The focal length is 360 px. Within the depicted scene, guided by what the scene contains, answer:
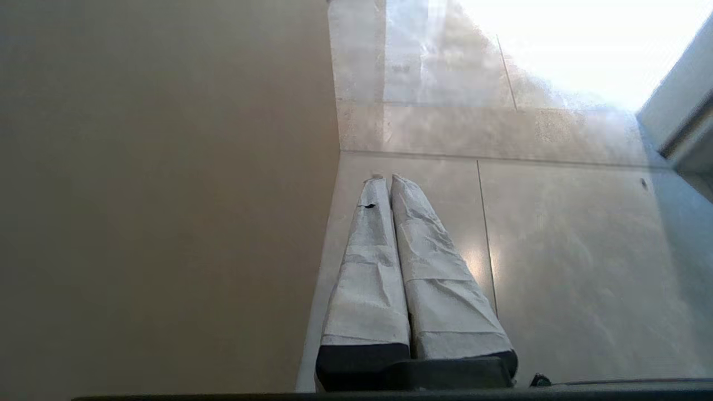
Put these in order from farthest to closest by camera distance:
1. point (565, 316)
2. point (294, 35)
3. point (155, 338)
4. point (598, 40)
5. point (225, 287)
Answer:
1. point (598, 40)
2. point (565, 316)
3. point (294, 35)
4. point (225, 287)
5. point (155, 338)

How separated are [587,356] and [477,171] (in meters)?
0.52

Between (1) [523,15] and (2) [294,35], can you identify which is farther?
(1) [523,15]

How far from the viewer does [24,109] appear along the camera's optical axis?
15.7 cm

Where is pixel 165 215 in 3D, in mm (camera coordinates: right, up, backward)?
(-135, -6, -261)

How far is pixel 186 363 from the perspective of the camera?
0.30 meters

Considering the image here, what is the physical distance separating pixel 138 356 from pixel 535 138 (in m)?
1.16

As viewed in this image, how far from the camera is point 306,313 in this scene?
2.443 feet

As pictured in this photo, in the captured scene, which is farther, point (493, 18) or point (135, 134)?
point (493, 18)

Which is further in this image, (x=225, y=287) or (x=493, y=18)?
(x=493, y=18)

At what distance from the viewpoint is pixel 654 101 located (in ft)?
3.54

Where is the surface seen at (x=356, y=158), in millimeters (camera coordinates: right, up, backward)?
(4, 144, -1085)

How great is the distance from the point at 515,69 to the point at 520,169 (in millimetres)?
522

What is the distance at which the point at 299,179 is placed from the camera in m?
0.64

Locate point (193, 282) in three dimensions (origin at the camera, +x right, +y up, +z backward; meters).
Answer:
(-0.134, -0.062, -0.302)

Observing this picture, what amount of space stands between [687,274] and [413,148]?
0.72 m

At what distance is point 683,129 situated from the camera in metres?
0.97

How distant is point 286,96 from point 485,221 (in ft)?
2.02

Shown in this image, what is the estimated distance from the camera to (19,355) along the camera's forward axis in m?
0.16

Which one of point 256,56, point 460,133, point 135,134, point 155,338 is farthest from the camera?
point 460,133

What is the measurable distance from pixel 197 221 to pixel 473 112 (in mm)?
1082

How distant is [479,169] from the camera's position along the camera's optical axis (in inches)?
41.01

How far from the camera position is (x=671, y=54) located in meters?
1.37
